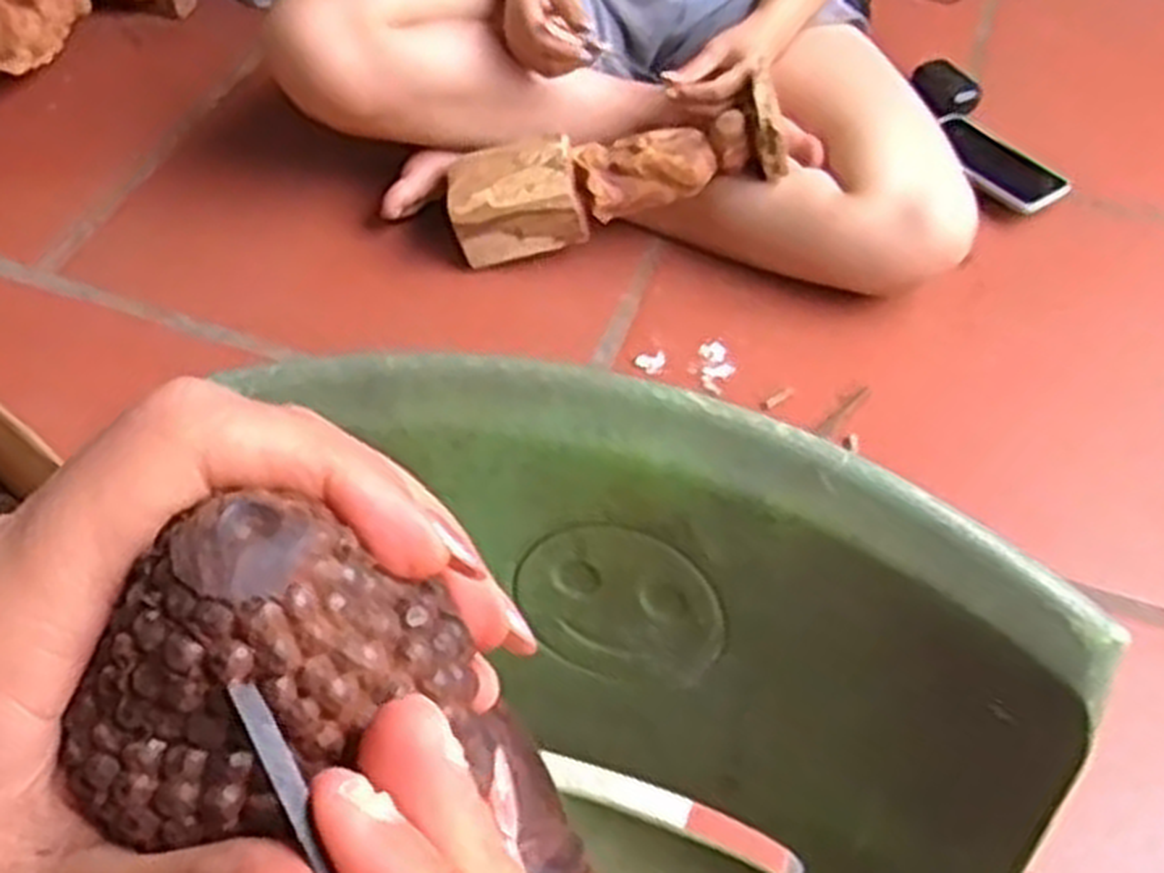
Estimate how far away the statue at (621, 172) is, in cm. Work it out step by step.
Edge pixels: (450, 220), (781, 127)
Real span across the line of sight ~ 30.5 cm
Span in pixels = sqrt((781 - 450)**2 + (220 - 127)**2) = 344 px
Focal length ~ 1200 px
Depth = focal length * real span / span in pixels = 1200 * 30.5 / 344 = 106.4 cm
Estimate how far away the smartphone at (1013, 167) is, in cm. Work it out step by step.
Edge pixels: (941, 123), (1063, 197)
Real span across the line of sight ~ 14.3 cm
Span in pixels = sqrt((1063 - 941)**2 + (197 - 123)**2) = 143 px
Depth = focal length * real span / span in pixels = 1200 * 14.3 / 143 = 120.0 cm
